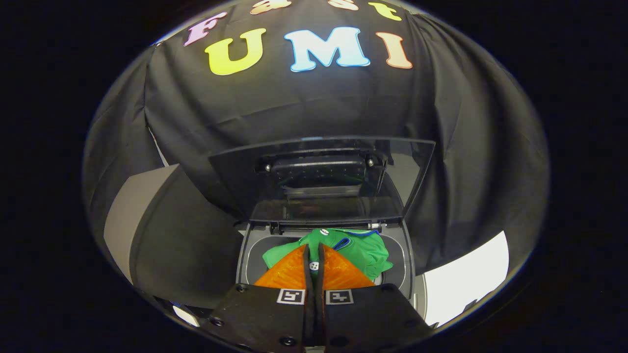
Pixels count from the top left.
Query: How far is pixel x=261, y=76 from me, looking through this camera (cm)? Leave out the unit.
Result: 54.2
Query: How far away from the viewer does pixel x=198, y=165 sit (cm)? Leave out the unit.
Result: 78.4
Query: How distant is pixel x=198, y=165 from the open washing machine seen at x=245, y=255 (cm)? Leave out the unit.
Result: 79.5
Query: how far away is pixel x=274, y=113 from the camera in this shot
(Unit: cm) Leave out the unit.
Result: 67.1
Query: The open washing machine seen at x=245, y=255 — depth (cm)? Leave out the unit.
Result: 32.0
Query: What is the depth value of pixel x=417, y=86 (cm)? Leave out the unit.
Result: 58.8
Query: is pixel x=396, y=211 closer than 16cm to the camera
Result: nope
